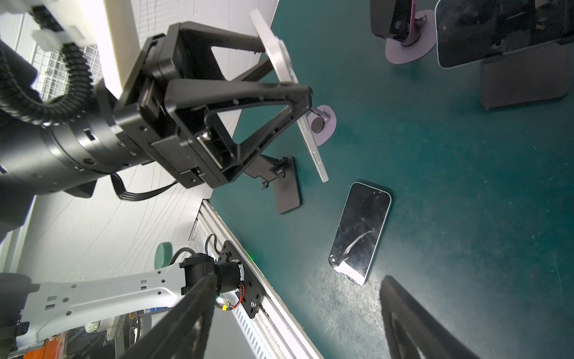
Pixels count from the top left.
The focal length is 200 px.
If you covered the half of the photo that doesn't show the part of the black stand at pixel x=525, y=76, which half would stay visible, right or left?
right
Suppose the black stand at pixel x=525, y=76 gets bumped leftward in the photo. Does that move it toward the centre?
yes
